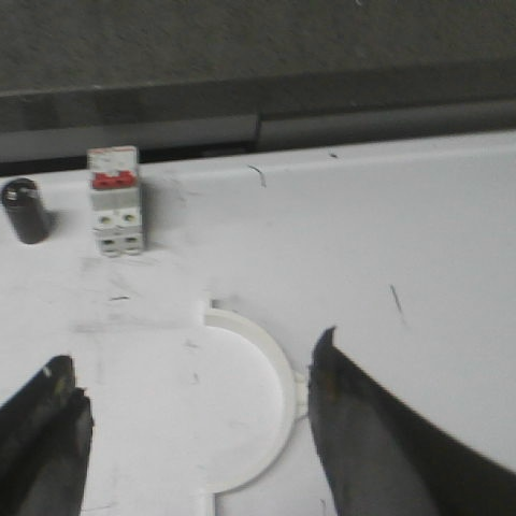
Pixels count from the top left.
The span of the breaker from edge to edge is 3.6cm.
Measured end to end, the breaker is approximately 8.4cm.
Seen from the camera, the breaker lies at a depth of 38.8cm.
